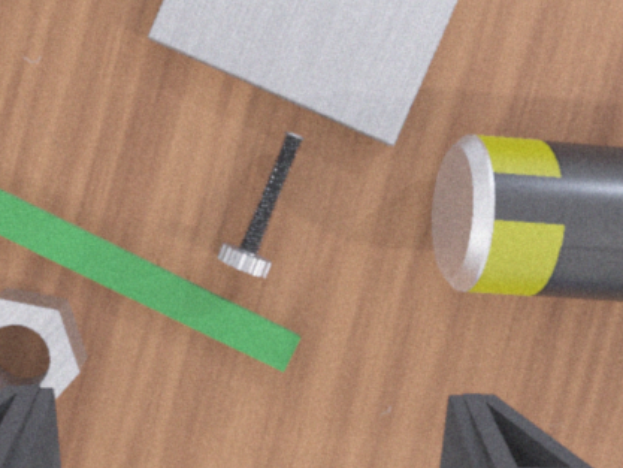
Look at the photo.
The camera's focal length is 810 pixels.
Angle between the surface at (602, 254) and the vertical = 71 degrees
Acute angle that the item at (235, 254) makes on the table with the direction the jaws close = 69 degrees
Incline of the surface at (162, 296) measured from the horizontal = 0 degrees
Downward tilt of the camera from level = 80 degrees
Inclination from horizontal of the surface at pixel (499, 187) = 22 degrees
